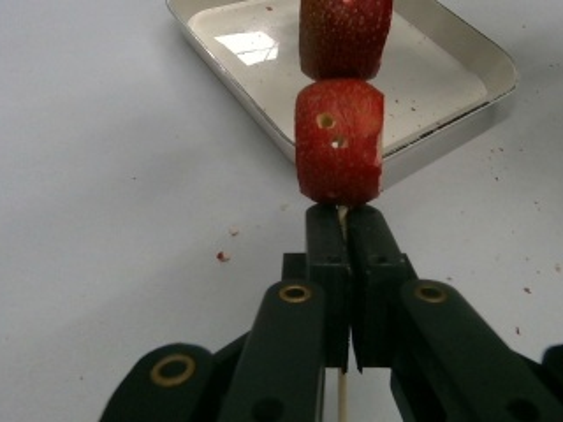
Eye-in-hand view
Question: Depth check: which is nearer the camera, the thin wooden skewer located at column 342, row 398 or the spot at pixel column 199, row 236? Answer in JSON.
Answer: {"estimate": "thin wooden skewer located at column 342, row 398"}

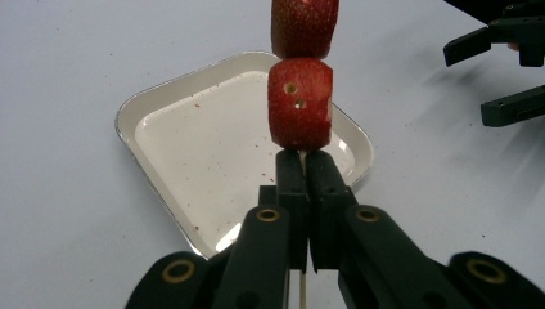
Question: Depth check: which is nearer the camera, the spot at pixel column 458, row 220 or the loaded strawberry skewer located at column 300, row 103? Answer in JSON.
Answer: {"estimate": "loaded strawberry skewer located at column 300, row 103"}

